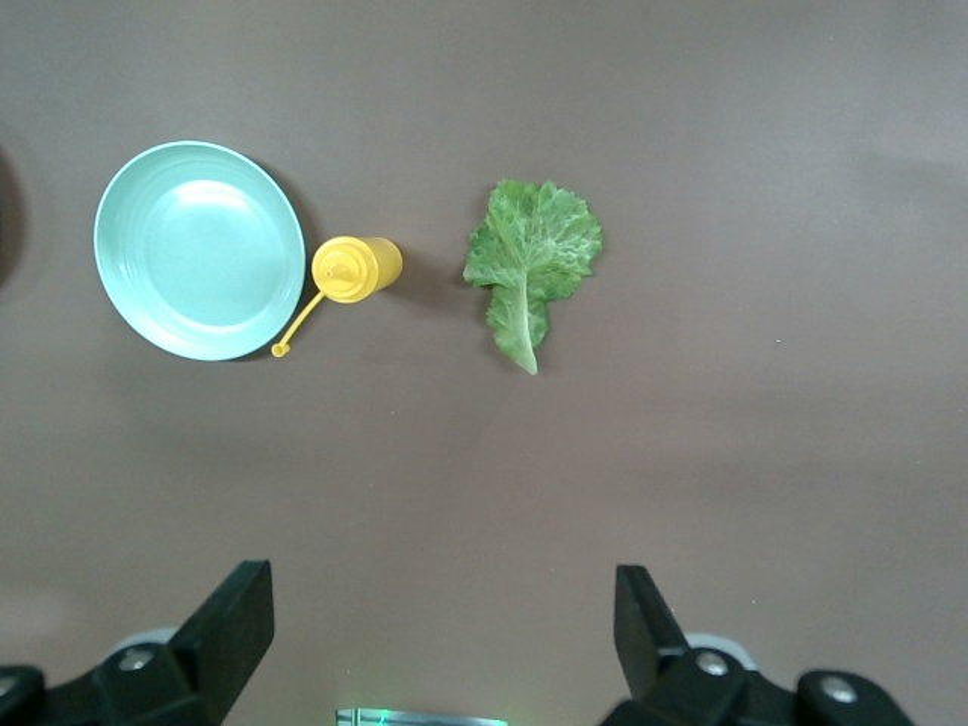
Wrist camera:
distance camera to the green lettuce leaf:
53.0 centimeters
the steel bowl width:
steel bowl not visible
